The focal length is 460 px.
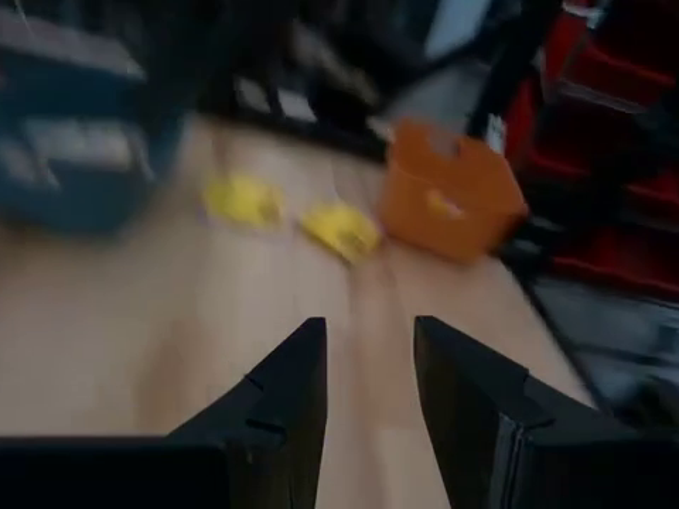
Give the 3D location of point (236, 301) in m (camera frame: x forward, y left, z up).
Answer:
(0.342, 0.077, -0.036)

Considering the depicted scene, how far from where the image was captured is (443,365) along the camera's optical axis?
8.5cm

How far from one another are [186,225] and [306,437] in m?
0.355

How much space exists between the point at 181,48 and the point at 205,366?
186 mm

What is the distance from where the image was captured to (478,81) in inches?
24.43

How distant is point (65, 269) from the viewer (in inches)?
12.38

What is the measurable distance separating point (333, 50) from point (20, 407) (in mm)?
243

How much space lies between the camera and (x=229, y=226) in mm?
419

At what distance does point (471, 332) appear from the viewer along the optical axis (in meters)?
0.402

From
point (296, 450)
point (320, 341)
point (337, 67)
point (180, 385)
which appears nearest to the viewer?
point (296, 450)

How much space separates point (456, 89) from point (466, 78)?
22mm

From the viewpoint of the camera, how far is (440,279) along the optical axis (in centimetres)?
45.9

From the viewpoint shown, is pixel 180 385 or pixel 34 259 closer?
pixel 180 385

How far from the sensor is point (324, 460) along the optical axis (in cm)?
26.0

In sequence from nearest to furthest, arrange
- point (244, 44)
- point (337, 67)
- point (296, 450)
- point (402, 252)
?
point (296, 450) < point (244, 44) < point (337, 67) < point (402, 252)

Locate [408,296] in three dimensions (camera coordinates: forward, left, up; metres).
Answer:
(0.417, -0.062, -0.038)

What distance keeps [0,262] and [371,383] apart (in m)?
0.267

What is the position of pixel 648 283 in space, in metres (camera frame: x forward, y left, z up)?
(1.834, -1.217, -0.115)

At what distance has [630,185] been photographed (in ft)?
2.309

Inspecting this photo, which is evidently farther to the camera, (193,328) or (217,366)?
(193,328)

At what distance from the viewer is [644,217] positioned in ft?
5.678

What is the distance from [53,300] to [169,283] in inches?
2.99

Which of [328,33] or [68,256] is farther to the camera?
[68,256]
